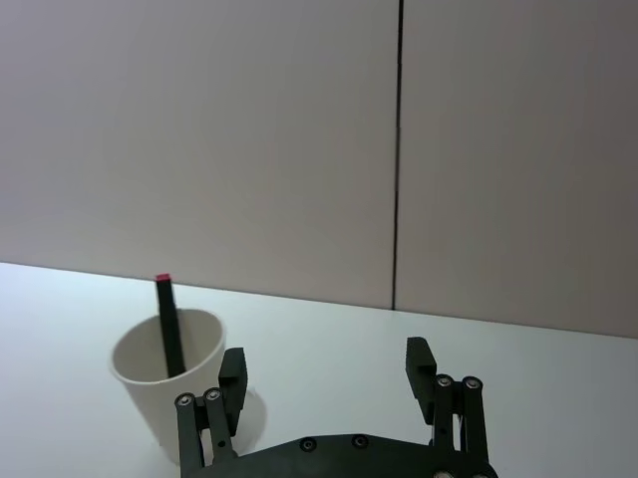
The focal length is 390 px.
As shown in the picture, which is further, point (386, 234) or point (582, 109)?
point (386, 234)

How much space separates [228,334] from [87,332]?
17.5cm

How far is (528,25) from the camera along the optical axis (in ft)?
1.034

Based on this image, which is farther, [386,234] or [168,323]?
[386,234]

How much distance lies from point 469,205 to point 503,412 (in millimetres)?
204

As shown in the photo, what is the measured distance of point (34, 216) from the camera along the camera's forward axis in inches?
22.49

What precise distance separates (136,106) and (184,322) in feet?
0.874

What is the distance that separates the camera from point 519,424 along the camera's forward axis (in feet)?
1.170

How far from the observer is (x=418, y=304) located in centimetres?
48.6

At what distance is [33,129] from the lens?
49.4 cm

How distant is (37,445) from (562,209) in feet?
1.771

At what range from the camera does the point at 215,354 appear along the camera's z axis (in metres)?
0.288

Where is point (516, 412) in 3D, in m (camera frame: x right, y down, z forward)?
(0.189, 0.164, 0.367)

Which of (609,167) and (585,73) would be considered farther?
(609,167)

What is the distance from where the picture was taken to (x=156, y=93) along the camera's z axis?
43.0cm

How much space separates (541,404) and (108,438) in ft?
1.339

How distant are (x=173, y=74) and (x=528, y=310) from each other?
1.559ft

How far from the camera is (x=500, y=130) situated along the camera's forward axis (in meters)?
0.362

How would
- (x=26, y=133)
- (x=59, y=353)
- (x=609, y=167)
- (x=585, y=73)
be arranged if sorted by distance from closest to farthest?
1. (x=585, y=73)
2. (x=609, y=167)
3. (x=59, y=353)
4. (x=26, y=133)

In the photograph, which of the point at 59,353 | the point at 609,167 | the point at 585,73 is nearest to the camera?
the point at 585,73

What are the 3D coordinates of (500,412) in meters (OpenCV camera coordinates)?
(0.173, 0.164, 0.367)

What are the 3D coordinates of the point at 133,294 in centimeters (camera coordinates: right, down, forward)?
(-25.2, 7.5, 53.6)

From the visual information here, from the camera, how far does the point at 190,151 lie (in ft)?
1.498
